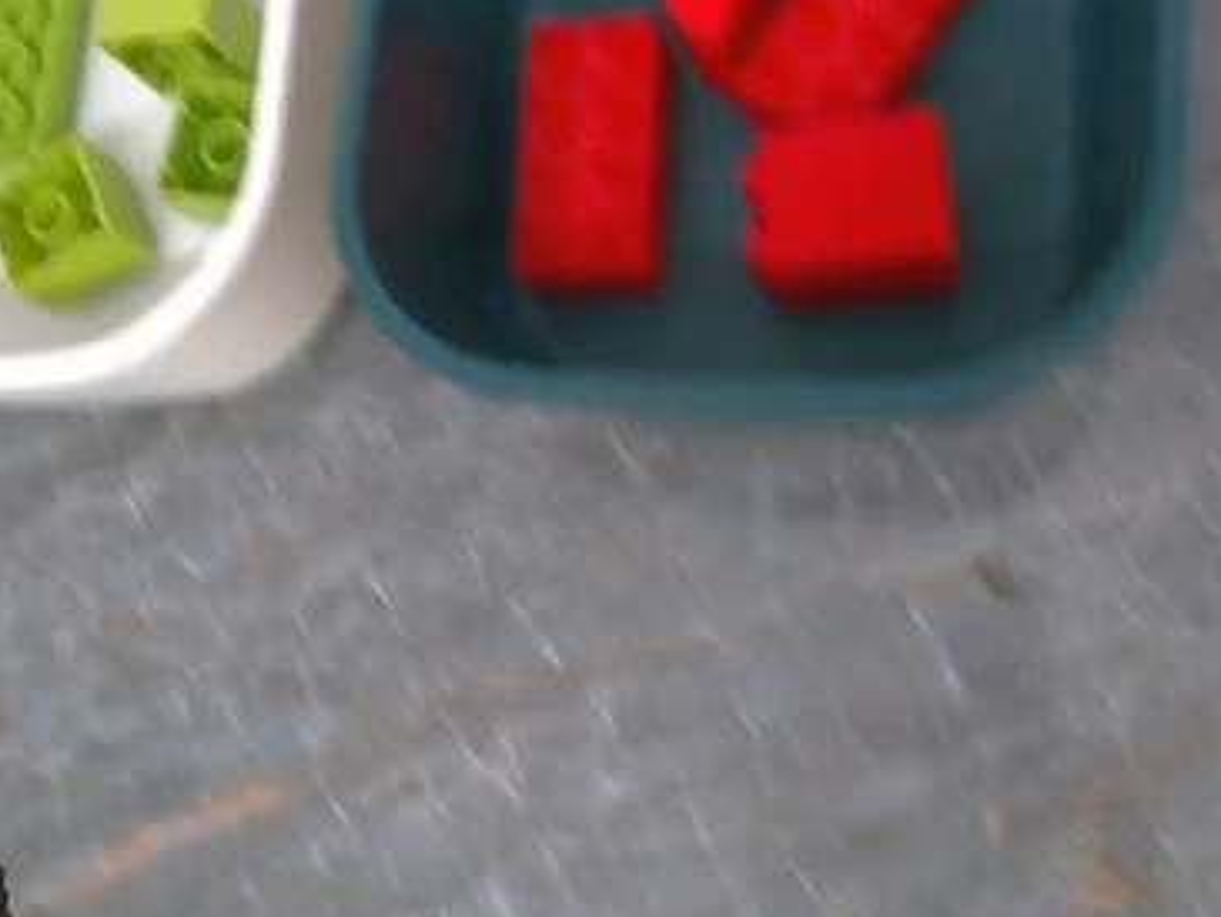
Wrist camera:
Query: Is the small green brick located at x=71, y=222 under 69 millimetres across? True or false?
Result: True.
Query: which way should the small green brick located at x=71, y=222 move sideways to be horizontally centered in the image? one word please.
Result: right
